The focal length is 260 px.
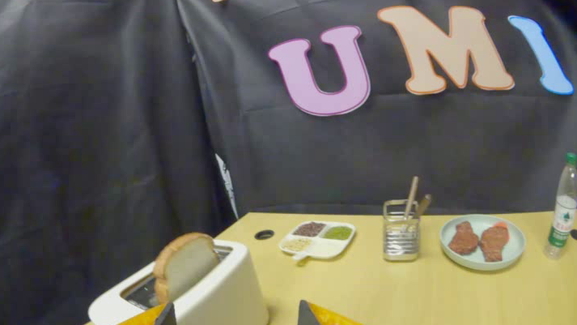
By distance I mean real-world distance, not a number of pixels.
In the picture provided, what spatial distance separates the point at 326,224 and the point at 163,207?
0.492 m

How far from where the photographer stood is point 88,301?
1.524ft

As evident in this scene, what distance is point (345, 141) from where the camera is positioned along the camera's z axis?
0.877 m

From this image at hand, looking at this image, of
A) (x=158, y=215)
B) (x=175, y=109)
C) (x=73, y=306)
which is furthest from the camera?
(x=175, y=109)

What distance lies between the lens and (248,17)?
894 mm

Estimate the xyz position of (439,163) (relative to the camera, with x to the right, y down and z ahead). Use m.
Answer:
(0.478, -0.018, 0.741)

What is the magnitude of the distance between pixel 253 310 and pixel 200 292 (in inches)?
4.98

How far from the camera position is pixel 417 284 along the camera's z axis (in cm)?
40.0

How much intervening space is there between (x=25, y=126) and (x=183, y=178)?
554mm

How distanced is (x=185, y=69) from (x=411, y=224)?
0.944 metres

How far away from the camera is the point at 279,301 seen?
1.411 feet

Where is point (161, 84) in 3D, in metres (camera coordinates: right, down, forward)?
(-0.421, -0.328, 0.814)

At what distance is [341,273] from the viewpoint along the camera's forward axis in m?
0.489

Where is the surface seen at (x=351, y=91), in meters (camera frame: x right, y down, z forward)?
(0.210, -0.269, 0.826)

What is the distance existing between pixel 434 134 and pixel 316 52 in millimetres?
477

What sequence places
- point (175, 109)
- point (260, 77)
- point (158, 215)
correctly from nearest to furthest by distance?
point (158, 215)
point (175, 109)
point (260, 77)

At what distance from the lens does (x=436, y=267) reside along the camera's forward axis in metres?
0.433

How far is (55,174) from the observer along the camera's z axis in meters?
0.480

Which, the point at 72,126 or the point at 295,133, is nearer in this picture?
the point at 72,126

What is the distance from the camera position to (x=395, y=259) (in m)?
0.489

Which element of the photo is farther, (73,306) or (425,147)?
(425,147)

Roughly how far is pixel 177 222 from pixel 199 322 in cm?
62.8

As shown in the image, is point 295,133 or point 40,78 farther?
point 295,133
